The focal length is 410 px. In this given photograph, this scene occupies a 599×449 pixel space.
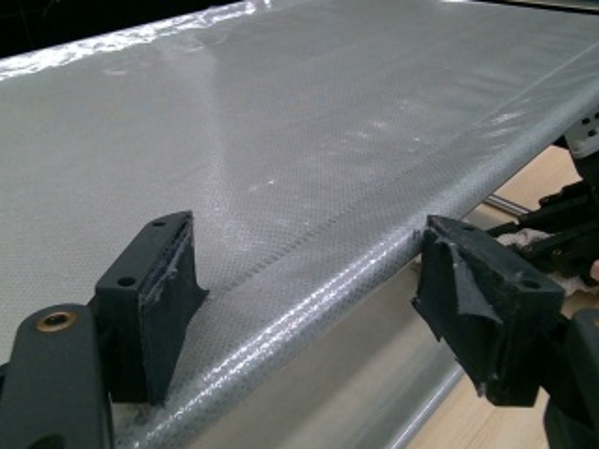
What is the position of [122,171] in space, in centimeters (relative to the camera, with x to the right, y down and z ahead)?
(-8.3, -2.5, 18.5)

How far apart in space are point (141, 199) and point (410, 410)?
0.211m

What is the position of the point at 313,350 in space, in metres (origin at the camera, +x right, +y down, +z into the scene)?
(0.010, 0.092, 0.296)

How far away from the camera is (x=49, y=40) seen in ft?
5.814

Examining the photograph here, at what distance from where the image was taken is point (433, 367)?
0.286 metres

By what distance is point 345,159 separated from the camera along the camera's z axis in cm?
18.8

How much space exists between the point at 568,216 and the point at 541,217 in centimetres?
1.7

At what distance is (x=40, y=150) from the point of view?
0.196m

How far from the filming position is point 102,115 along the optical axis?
220 mm

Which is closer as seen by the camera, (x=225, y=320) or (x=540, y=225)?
(x=225, y=320)

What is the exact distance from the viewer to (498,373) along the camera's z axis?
0.076 metres

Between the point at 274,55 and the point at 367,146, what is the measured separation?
127 mm

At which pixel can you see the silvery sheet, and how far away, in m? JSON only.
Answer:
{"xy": [253, 141], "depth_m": 0.202}

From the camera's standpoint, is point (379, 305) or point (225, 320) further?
point (379, 305)

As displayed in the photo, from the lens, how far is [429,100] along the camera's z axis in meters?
0.226

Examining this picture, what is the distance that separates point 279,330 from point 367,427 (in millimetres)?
201

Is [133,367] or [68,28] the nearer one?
[133,367]

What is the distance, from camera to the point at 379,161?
185mm
